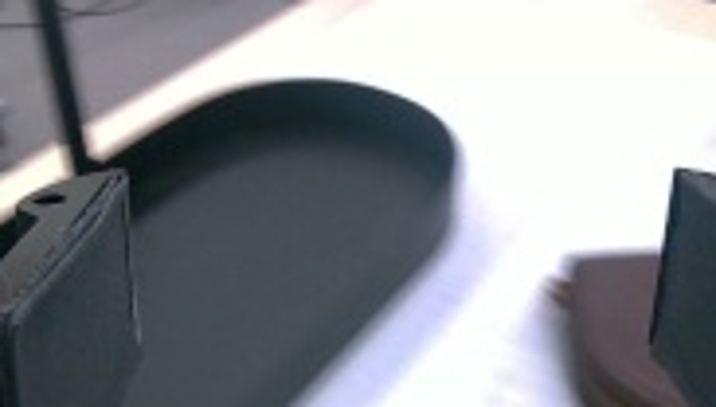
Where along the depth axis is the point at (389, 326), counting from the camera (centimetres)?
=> roughly 34.8 cm
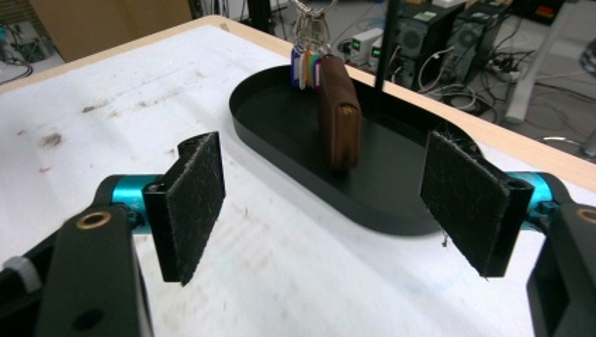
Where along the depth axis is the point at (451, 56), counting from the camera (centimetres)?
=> roughly 148.8 cm
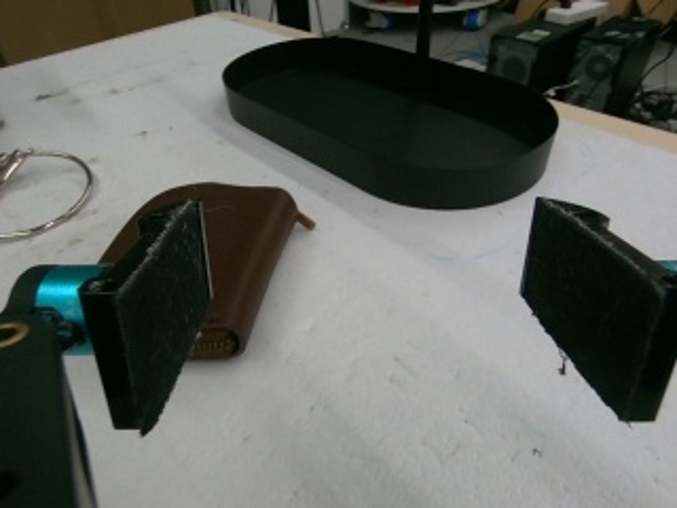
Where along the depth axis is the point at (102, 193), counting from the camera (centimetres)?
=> roughly 31.9 cm
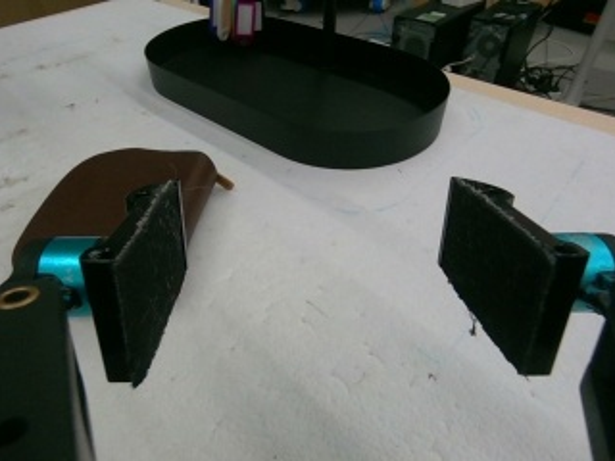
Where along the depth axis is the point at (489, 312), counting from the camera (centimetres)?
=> roughly 9.6 cm
